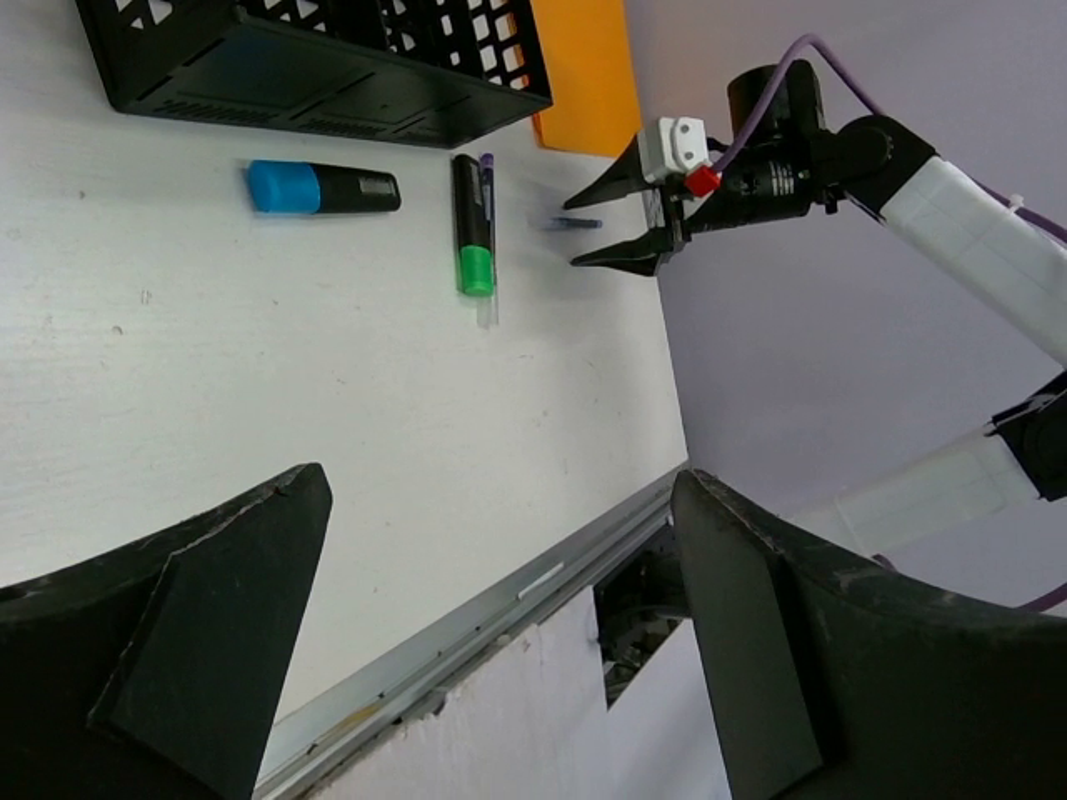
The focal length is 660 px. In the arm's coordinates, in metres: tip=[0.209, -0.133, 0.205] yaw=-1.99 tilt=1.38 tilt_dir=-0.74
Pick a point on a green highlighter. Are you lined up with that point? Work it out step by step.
Green highlighter: at (475, 275)
Where the gripper would land if lowered straight down: (83, 531)
Offset right in the picture ≈ 0.212 m
Offset up in the picture ≈ 0.203 m
Picture right, in the arm's axes = (cos(yaw), sin(yaw)) = (cos(-1.99), sin(-1.99)) = (-0.407, -0.913)
Picture up, in the arm's axes = (-sin(yaw), cos(yaw)) = (0.913, -0.407)
Move = offset right × picture right + offset up × picture up = 0.212 × (-0.407, -0.913) + 0.203 × (0.913, -0.407) = (0.099, -0.276) m
Target = tip + move = (0.209, -0.133) + (0.099, -0.276) = (0.308, -0.409) m
Length of the move = √(0.099² + (-0.276)²) = 0.293 m
Lined up (within 0.02 m)? 0.293 ≥ 0.02, so no
